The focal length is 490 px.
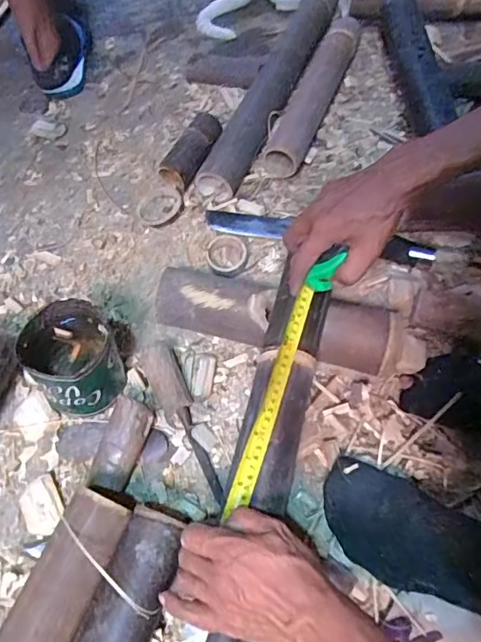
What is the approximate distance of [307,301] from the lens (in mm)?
548

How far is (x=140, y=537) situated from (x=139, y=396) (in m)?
0.166

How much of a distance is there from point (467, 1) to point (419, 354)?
2.203 feet

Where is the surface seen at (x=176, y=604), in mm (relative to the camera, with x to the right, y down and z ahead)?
(-58, 250, 437)

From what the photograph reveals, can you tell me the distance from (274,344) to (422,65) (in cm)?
63.8

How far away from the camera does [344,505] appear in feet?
1.772

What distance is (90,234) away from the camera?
0.721 meters

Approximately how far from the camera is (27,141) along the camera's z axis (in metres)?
0.810

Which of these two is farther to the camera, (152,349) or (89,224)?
(89,224)

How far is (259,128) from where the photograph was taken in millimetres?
749

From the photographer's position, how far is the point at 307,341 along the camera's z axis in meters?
0.553

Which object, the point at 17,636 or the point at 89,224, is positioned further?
the point at 89,224

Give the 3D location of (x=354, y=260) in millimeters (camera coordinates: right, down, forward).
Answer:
(111, -61, 484)

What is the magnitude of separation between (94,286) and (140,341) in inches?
4.39

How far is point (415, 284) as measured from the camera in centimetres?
67.7

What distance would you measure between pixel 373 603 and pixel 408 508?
0.326 ft

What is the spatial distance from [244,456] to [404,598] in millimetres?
217

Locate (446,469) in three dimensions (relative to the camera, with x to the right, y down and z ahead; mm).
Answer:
(230, 167, 568)

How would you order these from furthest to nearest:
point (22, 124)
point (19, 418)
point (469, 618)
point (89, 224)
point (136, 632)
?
point (22, 124) > point (89, 224) > point (19, 418) > point (469, 618) > point (136, 632)

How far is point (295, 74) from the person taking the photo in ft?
2.781

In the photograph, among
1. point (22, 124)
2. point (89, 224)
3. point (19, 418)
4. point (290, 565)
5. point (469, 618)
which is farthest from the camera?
point (22, 124)

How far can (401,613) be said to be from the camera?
1.658 ft

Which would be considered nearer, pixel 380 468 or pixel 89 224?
pixel 380 468
